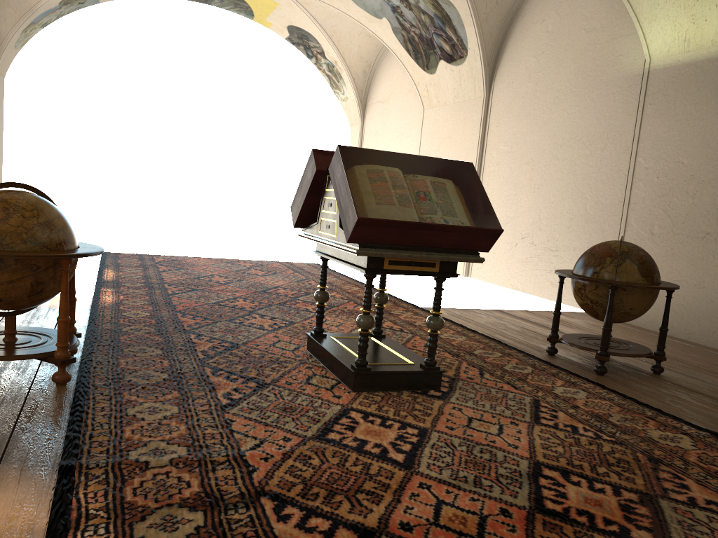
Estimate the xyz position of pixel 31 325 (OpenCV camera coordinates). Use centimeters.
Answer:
(-328, 44, 624)

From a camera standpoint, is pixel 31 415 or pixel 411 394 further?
pixel 411 394

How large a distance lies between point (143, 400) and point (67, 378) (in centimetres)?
67

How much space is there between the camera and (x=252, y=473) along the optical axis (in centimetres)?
338

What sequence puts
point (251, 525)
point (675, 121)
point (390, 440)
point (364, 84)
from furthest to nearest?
point (364, 84)
point (675, 121)
point (390, 440)
point (251, 525)

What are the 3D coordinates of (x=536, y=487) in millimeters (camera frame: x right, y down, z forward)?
(1007, 1175, 3535)

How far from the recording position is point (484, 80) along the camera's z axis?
14.1 meters

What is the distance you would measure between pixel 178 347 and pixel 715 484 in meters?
4.42

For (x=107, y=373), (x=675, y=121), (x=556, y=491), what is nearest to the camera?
(x=556, y=491)

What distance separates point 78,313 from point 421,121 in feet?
41.1

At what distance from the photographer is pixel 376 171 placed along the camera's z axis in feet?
16.0

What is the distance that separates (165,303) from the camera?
7849 millimetres

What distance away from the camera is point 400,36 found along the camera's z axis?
1619 centimetres

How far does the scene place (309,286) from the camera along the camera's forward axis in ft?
34.5

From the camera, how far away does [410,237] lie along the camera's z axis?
4.75m

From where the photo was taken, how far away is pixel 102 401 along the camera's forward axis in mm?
4256

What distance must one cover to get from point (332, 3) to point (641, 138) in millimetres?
10349

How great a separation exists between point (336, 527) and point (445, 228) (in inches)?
99.5

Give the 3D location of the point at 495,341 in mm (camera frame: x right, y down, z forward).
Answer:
(1645, 725, 7499)

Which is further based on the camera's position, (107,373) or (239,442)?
(107,373)

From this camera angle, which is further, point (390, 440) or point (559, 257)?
point (559, 257)

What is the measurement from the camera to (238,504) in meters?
3.04

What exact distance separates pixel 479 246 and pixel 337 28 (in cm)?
1603
